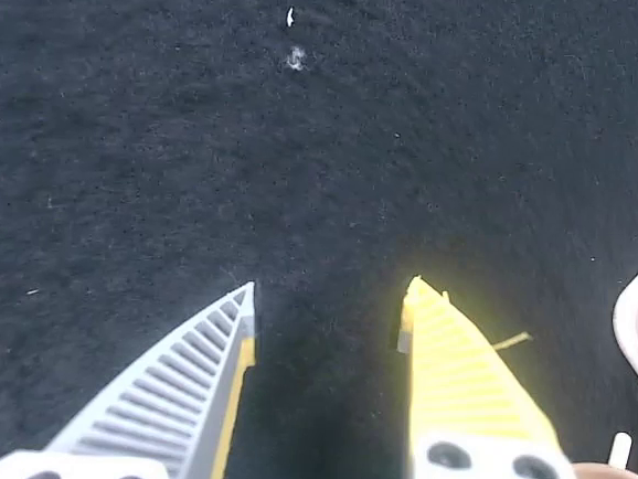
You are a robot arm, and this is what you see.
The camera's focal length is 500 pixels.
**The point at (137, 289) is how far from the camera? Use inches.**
Roughly 5.9 in from the viewpoint.

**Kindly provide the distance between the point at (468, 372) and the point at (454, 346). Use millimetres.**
It comes to 9 mm.

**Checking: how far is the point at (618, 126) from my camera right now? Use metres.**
Roughly 0.231 m from the viewpoint.

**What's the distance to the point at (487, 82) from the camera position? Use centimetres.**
Looks like 21.1 cm.

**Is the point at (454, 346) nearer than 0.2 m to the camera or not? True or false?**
True

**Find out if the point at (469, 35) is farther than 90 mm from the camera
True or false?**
True

